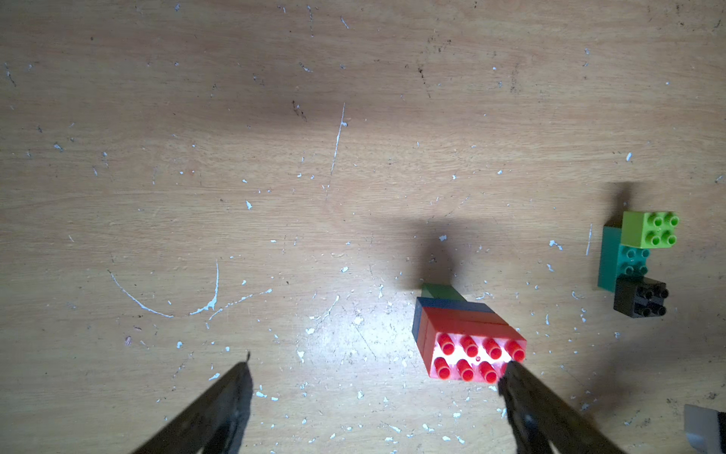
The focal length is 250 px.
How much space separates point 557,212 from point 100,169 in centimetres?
43.3

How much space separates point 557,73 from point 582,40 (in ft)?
0.117

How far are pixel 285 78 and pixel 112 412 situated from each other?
1.161 feet

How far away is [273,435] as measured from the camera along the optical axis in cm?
27.5

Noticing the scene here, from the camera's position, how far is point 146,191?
0.755 feet

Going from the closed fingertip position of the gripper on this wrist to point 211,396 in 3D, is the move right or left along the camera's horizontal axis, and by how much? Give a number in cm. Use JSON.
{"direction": "left", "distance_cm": 4.8}

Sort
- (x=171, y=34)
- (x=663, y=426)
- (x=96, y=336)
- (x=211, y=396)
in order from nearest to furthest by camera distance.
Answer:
(x=211, y=396) → (x=171, y=34) → (x=96, y=336) → (x=663, y=426)

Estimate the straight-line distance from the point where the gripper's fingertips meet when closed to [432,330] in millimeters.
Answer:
93

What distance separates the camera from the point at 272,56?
0.222 m

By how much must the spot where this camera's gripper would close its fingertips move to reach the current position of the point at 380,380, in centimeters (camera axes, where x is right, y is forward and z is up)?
(0.9, 17.9, -10.1)

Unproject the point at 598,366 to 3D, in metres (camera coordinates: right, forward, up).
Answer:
(0.263, 0.296, -0.149)

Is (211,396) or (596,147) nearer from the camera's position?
(211,396)

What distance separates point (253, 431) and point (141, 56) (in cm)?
35.1

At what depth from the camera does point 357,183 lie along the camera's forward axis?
242 millimetres

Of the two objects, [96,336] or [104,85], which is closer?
[104,85]

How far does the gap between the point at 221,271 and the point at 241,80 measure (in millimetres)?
165

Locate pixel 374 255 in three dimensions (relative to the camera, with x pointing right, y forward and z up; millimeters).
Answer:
(3, 254, -23)

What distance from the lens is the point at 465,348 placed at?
0.165 meters

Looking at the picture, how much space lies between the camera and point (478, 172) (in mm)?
250

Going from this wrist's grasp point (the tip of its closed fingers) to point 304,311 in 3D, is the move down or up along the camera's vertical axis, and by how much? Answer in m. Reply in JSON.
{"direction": "down", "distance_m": 0.026}

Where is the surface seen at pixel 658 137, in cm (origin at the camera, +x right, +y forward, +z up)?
(29.2, 25.8, 8.8)

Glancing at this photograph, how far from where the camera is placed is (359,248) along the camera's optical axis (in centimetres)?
25.2

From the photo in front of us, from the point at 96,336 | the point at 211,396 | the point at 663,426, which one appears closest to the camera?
the point at 211,396

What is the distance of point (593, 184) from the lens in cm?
26.0

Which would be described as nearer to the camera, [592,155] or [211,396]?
[211,396]

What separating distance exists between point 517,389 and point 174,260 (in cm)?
28.4

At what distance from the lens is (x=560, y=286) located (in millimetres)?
274
